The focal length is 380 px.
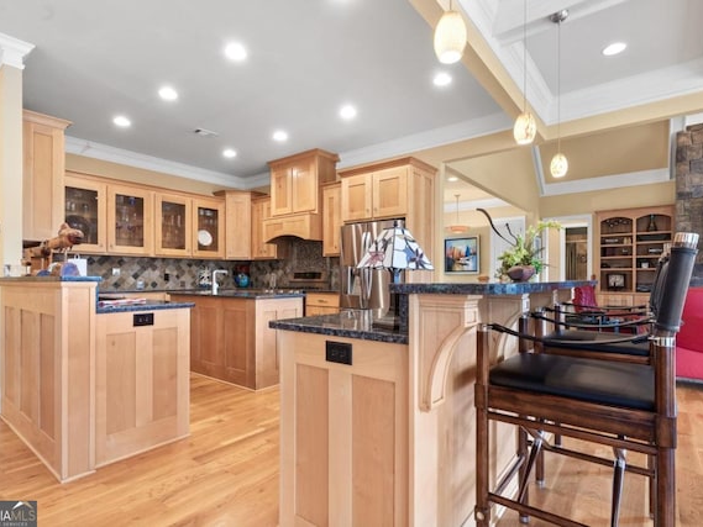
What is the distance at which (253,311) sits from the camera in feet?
11.9

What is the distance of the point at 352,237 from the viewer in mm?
4512

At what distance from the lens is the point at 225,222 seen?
5810 mm

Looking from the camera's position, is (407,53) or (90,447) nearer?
(90,447)

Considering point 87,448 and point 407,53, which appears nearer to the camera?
point 87,448

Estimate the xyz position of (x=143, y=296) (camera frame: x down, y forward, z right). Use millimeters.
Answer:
(395, 4547, -2449)

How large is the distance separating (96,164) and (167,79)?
2371 millimetres

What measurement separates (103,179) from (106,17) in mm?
2667

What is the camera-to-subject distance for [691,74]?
307cm

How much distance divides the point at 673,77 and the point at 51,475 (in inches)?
201

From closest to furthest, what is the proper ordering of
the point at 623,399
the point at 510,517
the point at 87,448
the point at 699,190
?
the point at 623,399 < the point at 510,517 < the point at 87,448 < the point at 699,190

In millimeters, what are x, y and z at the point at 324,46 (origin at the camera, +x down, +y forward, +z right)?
(-1532, 2710, -191)

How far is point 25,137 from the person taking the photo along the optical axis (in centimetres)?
320

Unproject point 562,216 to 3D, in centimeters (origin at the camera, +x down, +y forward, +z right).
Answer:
(-94, 771, 425)

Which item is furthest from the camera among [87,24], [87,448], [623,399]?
[87,24]

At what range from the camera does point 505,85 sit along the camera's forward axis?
285 cm

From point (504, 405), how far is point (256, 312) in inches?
107

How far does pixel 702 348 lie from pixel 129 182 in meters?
6.46

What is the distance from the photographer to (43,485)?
1.95 metres

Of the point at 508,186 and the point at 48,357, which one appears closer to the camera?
the point at 48,357

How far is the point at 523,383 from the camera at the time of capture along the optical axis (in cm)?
127

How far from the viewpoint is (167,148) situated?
16.1 feet

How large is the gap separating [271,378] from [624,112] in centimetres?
403
